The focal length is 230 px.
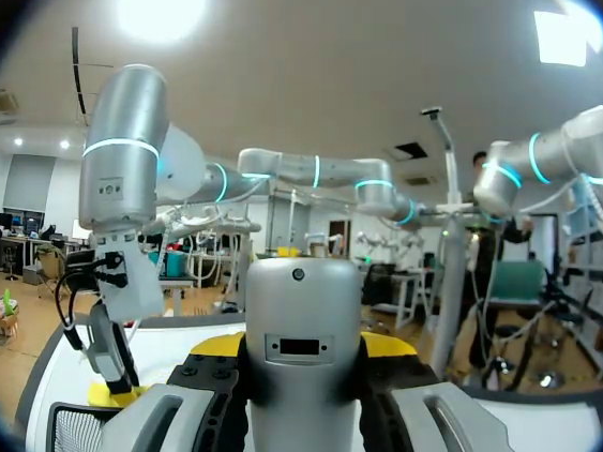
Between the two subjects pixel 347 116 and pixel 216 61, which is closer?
pixel 216 61

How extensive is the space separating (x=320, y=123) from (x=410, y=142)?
4.363ft

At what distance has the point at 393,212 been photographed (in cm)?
73.5

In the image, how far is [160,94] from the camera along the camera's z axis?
193mm

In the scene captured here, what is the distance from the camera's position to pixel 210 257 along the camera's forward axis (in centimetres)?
450.6

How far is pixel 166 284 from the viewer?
1196 millimetres

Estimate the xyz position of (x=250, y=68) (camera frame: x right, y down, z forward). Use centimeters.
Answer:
(-50.6, -154.1, 177.6)

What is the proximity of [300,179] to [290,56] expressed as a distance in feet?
5.415

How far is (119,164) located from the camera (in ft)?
0.512

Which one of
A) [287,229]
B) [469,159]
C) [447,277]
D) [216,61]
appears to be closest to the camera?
[447,277]

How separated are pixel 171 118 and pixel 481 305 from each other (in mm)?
3791

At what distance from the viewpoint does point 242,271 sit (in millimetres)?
2225

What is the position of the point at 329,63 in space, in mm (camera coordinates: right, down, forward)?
(241, -1490, 1678)

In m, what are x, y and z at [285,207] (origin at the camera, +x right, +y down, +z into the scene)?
(-0.368, -0.430, 5.190)

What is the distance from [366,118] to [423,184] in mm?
2621

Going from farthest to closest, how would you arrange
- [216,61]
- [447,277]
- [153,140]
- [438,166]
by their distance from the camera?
1. [438,166]
2. [216,61]
3. [447,277]
4. [153,140]

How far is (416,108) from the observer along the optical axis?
206.8 cm

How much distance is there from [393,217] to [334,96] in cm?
195.8

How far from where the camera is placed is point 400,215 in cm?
80.7

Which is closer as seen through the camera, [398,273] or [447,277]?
[447,277]

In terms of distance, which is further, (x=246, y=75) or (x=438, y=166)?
(x=438, y=166)

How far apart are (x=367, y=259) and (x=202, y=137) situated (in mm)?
3323

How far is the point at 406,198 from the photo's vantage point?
81.6 centimetres
